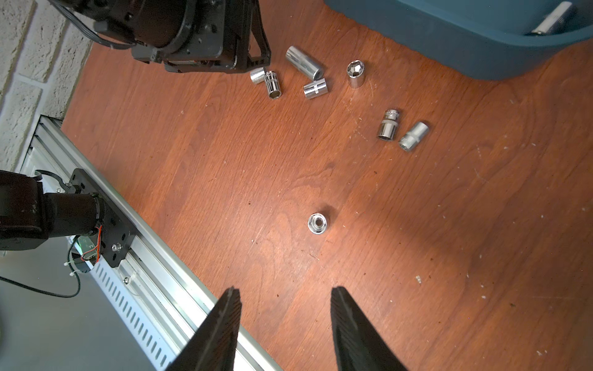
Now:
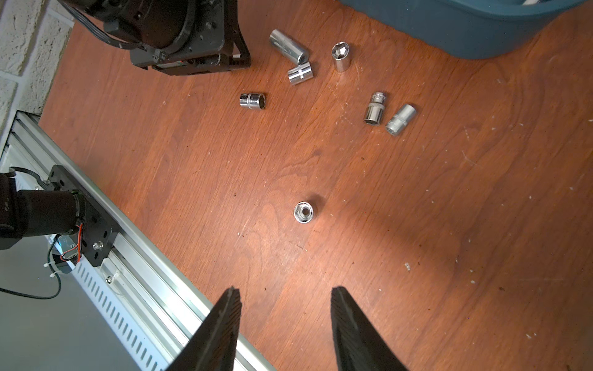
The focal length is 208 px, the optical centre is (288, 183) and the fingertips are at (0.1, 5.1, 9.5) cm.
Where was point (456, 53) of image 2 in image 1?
[470, 73]
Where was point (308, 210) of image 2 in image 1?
[322, 221]
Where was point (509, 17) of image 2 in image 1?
[519, 46]
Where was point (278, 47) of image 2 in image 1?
[294, 62]
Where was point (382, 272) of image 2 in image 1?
[393, 284]
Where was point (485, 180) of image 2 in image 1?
[496, 198]
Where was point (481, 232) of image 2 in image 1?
[492, 248]
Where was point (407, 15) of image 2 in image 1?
[421, 38]
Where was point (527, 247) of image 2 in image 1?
[539, 265]
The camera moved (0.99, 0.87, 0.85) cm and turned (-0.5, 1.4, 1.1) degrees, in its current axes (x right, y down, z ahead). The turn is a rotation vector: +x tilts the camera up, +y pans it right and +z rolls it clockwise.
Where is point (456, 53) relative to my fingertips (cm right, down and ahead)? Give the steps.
Match in image 1: (470, 73)
Lens distortion: small, but non-square pixels can throw off triangulation
Estimated depth ≈ 17.1 cm
Right of the camera ≈ 13.9 cm
Down from the camera ≈ -10.0 cm
From the fingertips = (right, down, depth) − fingertips = (13.9, -10.0, 17.1) − (0.1, 5.1, 9.5) = (13.8, -15.1, 7.6) cm
Between the fingers? no
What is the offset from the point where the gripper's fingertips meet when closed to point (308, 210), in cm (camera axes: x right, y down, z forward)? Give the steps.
Match in image 1: (322, 221)
Lens distortion: small
Without the rotation = (322, 221) rotated by (0.5, -1.4, -1.1) degrees = (317, 218)
Shift in x = 317 − 308 = 9 px, too small to triangulate
Estimated depth ≈ 20.5 cm
Right of the camera ≈ 2.0 cm
Down from the camera ≈ 2.4 cm
From the fingertips = (right, down, depth) − fingertips = (2.0, 2.4, 20.5) − (0.1, 5.1, 9.5) = (1.9, -2.7, 11.0) cm
Between the fingers? no
